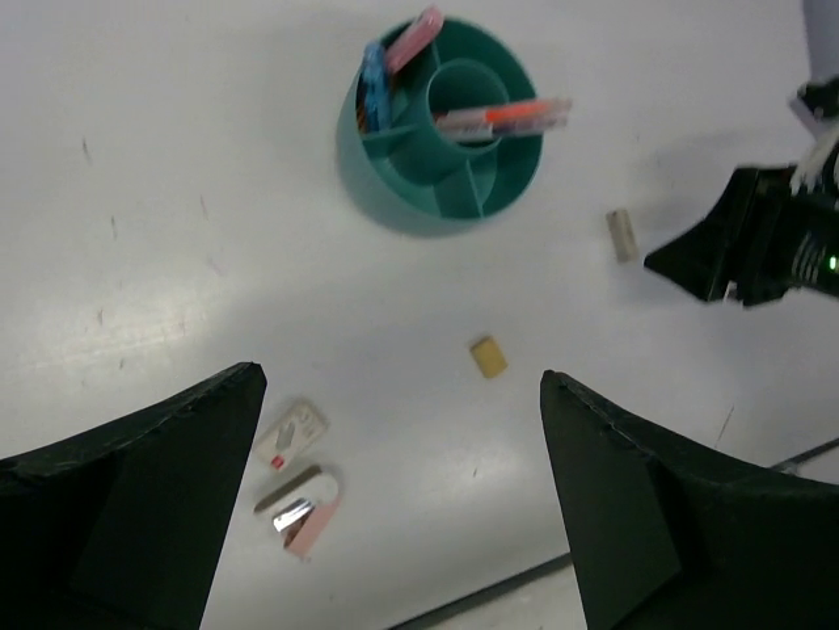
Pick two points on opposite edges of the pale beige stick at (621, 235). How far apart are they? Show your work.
True span: about 5.4 cm
Opposite edges: (616, 210), (628, 261)
Span in the image = sqrt((628 - 616)^2 + (261 - 210)^2) = 52 px
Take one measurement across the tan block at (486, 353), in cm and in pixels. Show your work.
True span: about 3.7 cm
Opposite edges: (479, 339), (497, 375)
Span in the image = sqrt((497 - 479)^2 + (375 - 339)^2) = 40 px
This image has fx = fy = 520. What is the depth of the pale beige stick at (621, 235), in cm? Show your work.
Distance from the camera = focal length * true span / span in the image = 520 * 5.4 / 52 = 54.0 cm
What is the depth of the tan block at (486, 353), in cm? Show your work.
Distance from the camera = focal length * true span / span in the image = 520 * 3.7 / 40 = 48.1 cm
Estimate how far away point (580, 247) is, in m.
0.518
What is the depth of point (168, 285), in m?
0.390
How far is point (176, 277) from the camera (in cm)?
39.2
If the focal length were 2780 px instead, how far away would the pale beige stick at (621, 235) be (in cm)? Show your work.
Distance from the camera = focal length * true span / span in the image = 2780 * 5.4 / 52 = 288.7 cm
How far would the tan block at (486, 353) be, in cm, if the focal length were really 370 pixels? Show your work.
Distance from the camera = focal length * true span / span in the image = 370 * 3.7 / 40 = 34.2 cm
